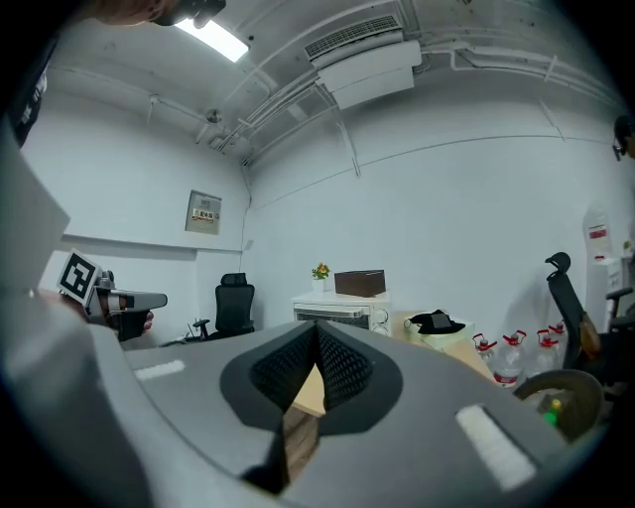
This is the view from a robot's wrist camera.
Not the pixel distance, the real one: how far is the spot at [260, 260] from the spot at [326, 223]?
About 1.1 meters.
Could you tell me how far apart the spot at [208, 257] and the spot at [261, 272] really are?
It comes to 0.7 meters.
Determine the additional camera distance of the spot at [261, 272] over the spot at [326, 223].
0.5 meters farther.
